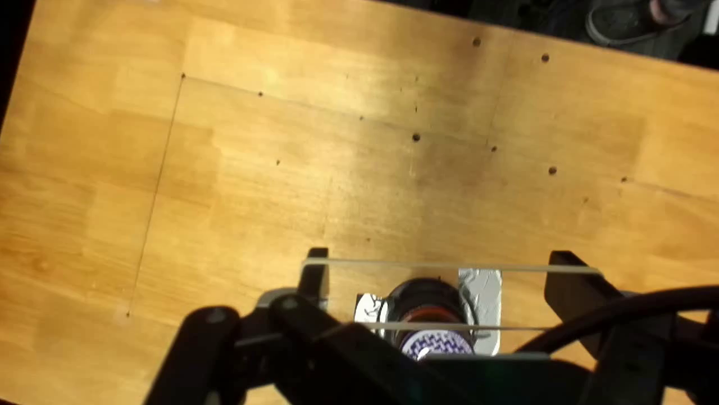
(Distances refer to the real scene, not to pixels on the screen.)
how far the spot at pixel (462, 100) from the spot at pixel (540, 187) ~136 millimetres.
Say the depth of the spot at pixel (401, 216). ~491 millimetres.
What distance is the spot at pixel (390, 200) from the camera at? ~493 millimetres.
Depth of the spot at pixel (462, 100) from the viewer? ~488 millimetres.
